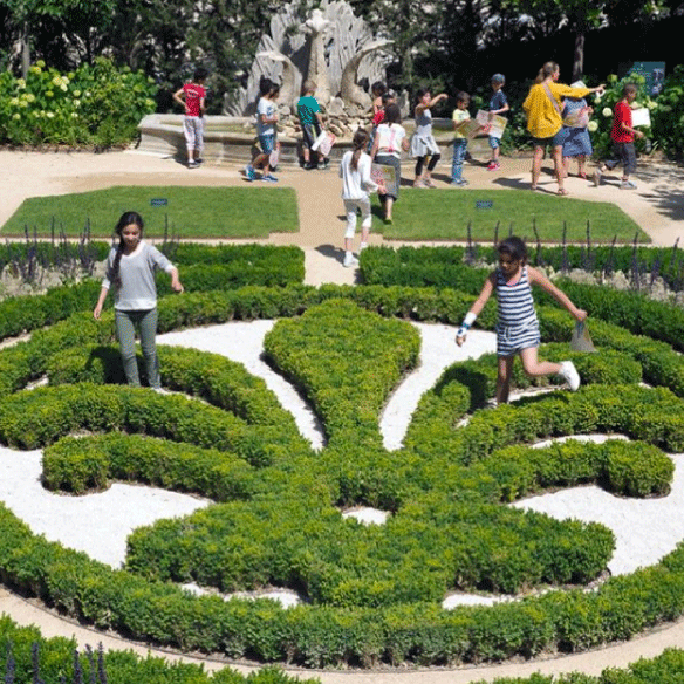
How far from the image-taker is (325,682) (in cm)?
779

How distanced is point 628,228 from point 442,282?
3.63m

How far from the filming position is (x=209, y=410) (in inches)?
426

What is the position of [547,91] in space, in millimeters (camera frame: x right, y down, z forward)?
(2631, -3201, 18838)

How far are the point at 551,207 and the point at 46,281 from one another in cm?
673

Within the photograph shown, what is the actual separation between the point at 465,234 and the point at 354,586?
863cm

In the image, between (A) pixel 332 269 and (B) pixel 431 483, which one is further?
(A) pixel 332 269

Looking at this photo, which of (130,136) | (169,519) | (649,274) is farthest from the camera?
(130,136)

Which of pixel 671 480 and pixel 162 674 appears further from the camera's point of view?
pixel 671 480

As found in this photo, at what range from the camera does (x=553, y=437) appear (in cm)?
1107

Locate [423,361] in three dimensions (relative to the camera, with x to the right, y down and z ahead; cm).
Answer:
(70, 17, 1259)

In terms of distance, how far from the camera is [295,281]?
14.2 meters

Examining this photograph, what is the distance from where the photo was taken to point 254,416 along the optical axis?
10845mm

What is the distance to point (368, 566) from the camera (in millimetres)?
8519

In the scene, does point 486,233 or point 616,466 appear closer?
point 616,466

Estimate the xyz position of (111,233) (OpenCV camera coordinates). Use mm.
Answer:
(-2523, -1188, 16136)

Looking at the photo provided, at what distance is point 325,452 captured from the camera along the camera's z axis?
1013cm

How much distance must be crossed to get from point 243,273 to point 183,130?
305 inches

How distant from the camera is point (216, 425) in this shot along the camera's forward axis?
1056cm

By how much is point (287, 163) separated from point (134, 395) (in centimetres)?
1012

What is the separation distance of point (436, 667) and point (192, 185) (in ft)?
40.0

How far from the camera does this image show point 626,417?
434 inches

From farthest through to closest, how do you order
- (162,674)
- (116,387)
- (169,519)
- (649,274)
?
1. (649,274)
2. (116,387)
3. (169,519)
4. (162,674)
